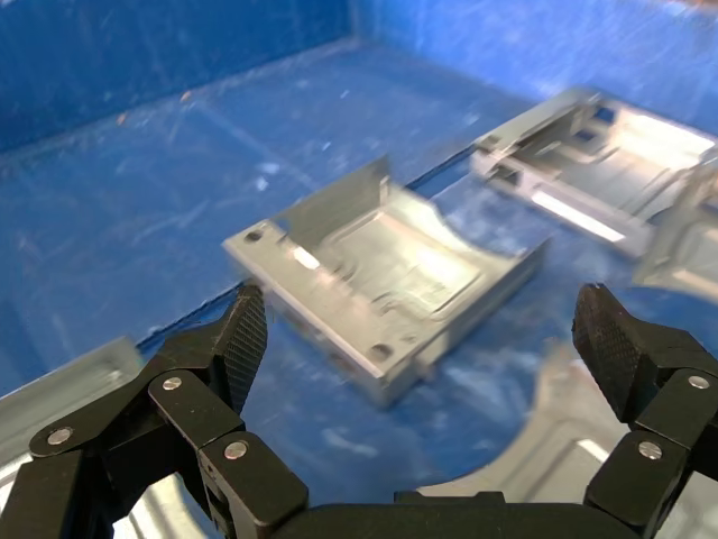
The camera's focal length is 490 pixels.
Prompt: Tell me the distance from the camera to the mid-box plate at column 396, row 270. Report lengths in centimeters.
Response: It's 25.4 cm away.

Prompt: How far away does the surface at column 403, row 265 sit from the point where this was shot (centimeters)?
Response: Approximately 25.5 cm.

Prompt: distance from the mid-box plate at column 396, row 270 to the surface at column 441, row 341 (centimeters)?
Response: About 6.3 cm.

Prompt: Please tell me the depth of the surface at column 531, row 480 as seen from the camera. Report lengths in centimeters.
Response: About 17.0 cm from the camera.

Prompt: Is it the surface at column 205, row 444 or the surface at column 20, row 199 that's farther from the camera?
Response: The surface at column 20, row 199.

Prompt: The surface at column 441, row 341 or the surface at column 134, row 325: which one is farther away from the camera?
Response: It would be the surface at column 134, row 325.

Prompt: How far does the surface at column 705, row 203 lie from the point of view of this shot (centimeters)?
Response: About 27.2 cm.

